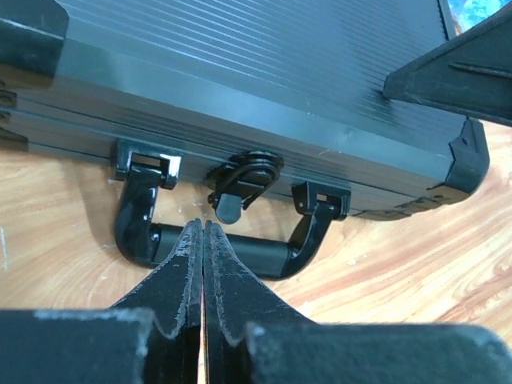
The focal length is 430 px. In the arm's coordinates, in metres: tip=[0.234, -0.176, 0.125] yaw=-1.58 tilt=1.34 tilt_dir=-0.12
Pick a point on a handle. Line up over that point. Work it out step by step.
Handle: pixel (275, 259)
Spot straight below the gripper: (116, 287)
Offset right in the image ≈ 0.094 m
Offset up in the image ≈ 0.023 m
Image right, in the arm's axes = (cos(yaw), sin(yaw)) = (cos(-1.58), sin(-1.58)) = (-0.009, -1.000)
Image up, in the arm's axes = (-sin(yaw), cos(yaw)) = (1.000, -0.009)
Move = offset right × image right + offset up × image up = 0.094 × (-0.009, -1.000) + 0.023 × (1.000, -0.009) = (0.022, -0.094) m
New position = tip + move = (0.234, -0.176) + (0.022, -0.094) = (0.256, -0.270) m
Length of the move = √(0.022² + (-0.094)²) = 0.097 m
Lined up before moving (within 0.02 m)? 0.097 ≥ 0.02, so no
